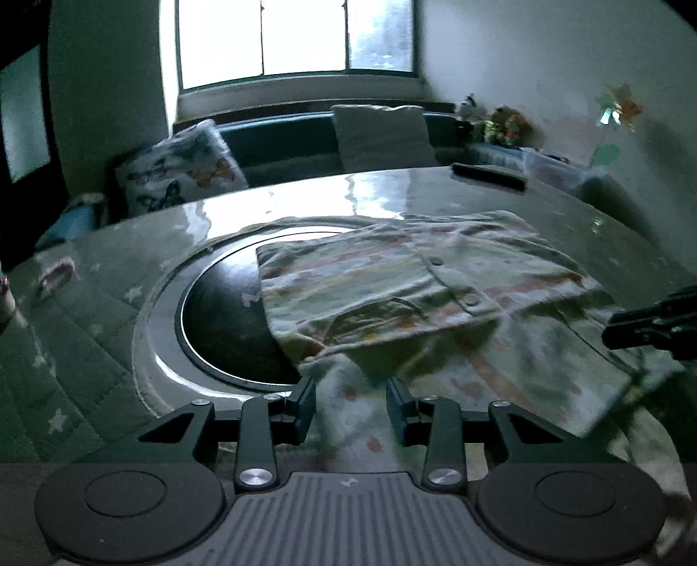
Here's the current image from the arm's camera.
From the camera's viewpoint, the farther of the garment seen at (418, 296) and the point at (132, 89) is the point at (132, 89).
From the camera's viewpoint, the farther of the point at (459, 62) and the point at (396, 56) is the point at (396, 56).
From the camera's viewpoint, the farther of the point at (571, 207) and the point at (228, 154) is the point at (228, 154).
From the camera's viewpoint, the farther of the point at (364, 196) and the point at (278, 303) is the point at (364, 196).
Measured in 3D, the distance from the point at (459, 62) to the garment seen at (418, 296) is 2.58 m.
